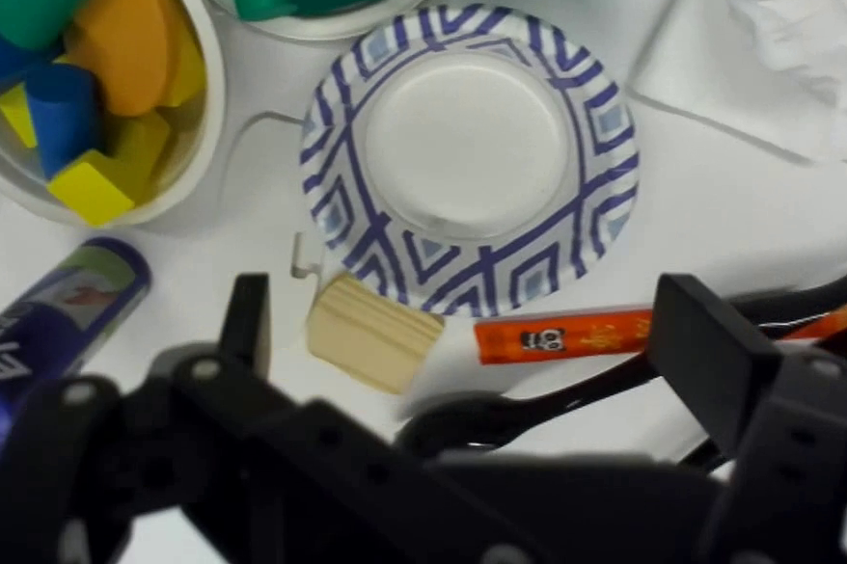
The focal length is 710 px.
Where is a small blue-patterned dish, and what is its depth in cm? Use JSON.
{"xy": [466, 145], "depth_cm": 34.5}
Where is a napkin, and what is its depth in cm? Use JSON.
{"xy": [812, 28], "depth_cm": 29.5}
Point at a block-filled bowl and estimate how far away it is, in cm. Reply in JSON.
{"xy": [212, 97], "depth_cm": 30.7}
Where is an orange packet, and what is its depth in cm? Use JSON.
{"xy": [561, 338], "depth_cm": 37.5}
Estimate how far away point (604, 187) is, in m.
0.309
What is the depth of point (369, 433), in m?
0.093
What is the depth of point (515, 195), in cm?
34.9
